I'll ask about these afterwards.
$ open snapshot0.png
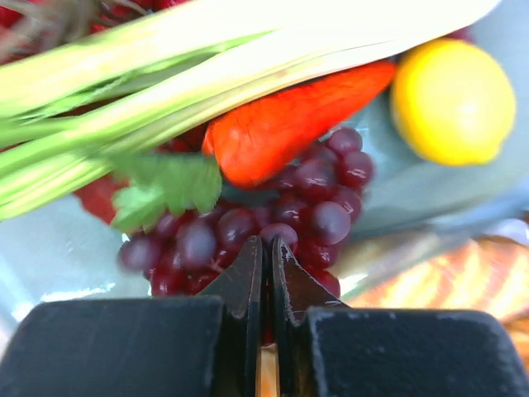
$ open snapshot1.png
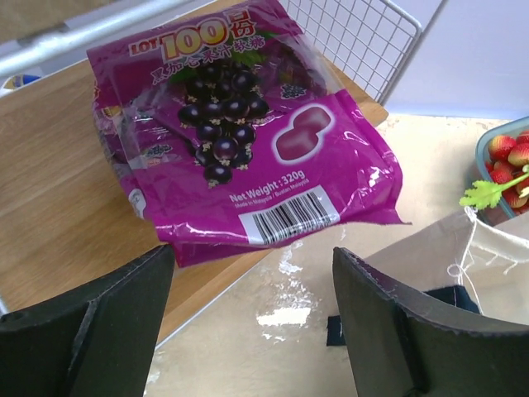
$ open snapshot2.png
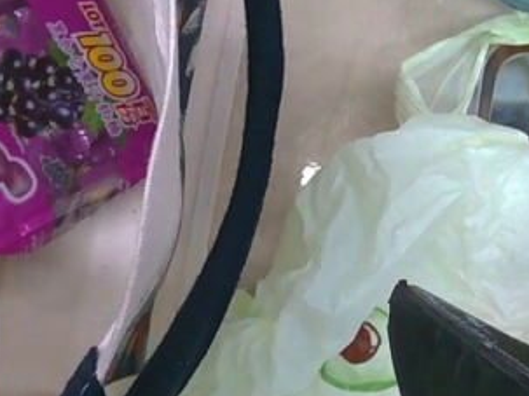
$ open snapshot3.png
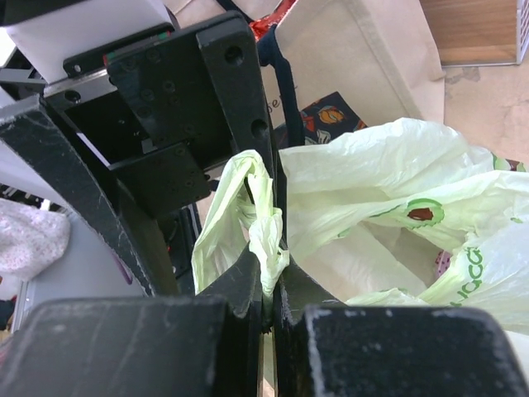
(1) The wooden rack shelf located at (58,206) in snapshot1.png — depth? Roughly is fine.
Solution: 20 cm
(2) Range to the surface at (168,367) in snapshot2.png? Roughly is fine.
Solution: 17 cm
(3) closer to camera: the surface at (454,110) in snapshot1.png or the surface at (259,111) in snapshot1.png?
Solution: the surface at (259,111) in snapshot1.png
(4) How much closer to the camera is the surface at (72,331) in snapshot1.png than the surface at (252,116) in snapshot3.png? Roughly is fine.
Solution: 7 cm
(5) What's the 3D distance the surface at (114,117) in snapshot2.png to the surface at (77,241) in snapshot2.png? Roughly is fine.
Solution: 9 cm
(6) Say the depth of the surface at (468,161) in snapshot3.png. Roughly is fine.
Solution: 19 cm
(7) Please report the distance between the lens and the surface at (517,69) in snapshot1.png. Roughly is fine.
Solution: 52 cm
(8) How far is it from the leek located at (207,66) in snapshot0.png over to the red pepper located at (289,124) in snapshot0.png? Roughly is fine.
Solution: 5 cm
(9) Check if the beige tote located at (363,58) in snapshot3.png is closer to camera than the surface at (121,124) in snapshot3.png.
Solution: nope
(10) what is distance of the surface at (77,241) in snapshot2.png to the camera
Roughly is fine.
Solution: 42 cm
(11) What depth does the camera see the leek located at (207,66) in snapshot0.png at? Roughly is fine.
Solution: 14 cm
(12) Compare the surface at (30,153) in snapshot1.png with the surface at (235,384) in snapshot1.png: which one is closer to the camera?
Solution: the surface at (30,153) in snapshot1.png
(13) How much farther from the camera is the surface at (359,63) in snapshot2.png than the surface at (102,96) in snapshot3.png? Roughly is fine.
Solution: 29 cm
